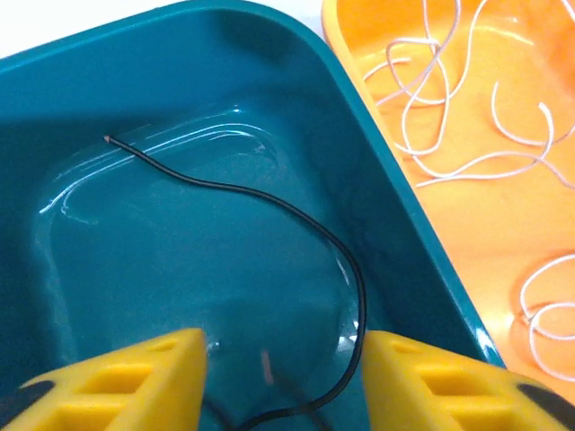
depth from camera for the surface at (493, 142) 19.5 centimeters
Camera distance of the surface at (356, 317)? 16.4 centimeters
Taking depth into account, what's the distance between the surface at (19, 277) and the surface at (364, 268)? 15.2 centimeters
camera to the surface at (19, 277) distance pls 15.1 centimeters
Estimate how far from the lens the surface at (282, 283) is. 16.8 centimeters
Can you tell how far the surface at (125, 199) is from the camera? 17.6 centimeters
camera to the surface at (294, 137) distance pls 17.7 centimeters
